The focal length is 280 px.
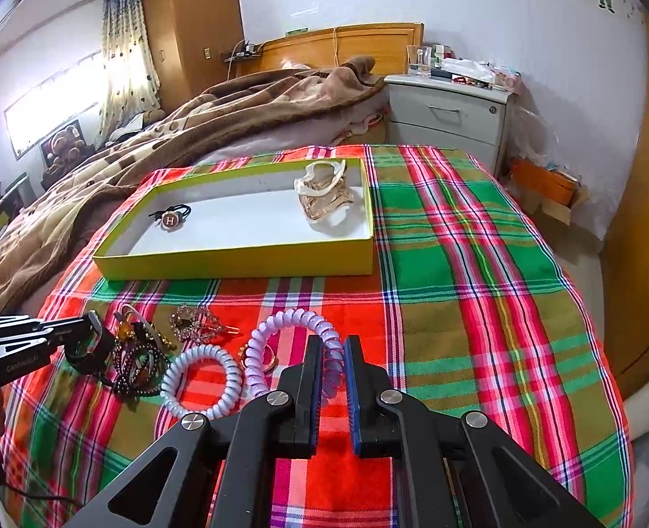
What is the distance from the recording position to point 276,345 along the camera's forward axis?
0.17m

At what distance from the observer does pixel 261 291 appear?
200mm

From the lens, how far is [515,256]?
0.20 meters

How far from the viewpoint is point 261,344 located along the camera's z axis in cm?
13.1

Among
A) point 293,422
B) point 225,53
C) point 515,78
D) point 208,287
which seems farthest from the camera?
point 225,53

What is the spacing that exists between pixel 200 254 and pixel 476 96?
32.53 inches

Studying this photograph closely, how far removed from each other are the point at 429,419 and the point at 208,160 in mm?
633

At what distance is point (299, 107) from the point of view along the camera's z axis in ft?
2.22

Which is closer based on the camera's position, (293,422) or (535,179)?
(293,422)

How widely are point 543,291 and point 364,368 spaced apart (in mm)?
176

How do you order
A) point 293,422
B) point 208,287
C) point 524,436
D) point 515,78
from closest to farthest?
point 293,422, point 524,436, point 208,287, point 515,78

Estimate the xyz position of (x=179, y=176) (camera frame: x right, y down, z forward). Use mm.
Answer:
(-245, -149, 403)

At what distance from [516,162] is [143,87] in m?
2.82

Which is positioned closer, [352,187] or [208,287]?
[208,287]

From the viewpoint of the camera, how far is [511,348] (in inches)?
5.55

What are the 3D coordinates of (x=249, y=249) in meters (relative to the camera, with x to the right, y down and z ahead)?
(-0.052, -0.011, 0.188)

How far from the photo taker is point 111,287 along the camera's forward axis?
0.727ft

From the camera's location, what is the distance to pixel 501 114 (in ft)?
1.93

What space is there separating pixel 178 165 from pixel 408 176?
1.618 feet

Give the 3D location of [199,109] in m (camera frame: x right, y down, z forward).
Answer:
(-0.627, -0.776, 1.116)

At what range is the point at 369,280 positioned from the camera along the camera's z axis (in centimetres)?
19.8

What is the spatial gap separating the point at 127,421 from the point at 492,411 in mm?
227

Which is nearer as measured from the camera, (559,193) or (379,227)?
(379,227)
